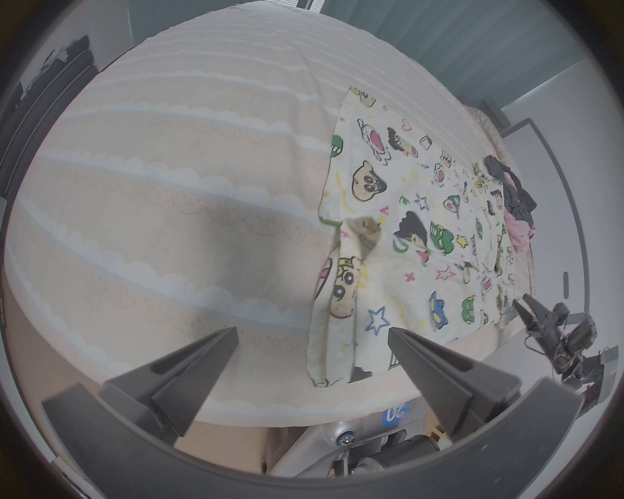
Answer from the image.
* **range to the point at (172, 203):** 9.6 cm.
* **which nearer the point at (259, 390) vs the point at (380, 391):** The point at (259, 390).
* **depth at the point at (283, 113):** 14.6 cm.
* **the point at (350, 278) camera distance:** 11.2 cm.
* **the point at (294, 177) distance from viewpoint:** 13.2 cm.
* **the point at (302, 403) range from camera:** 9.8 cm.
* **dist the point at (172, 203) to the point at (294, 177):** 9.5 cm.
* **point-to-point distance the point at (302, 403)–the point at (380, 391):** 7.5 cm.
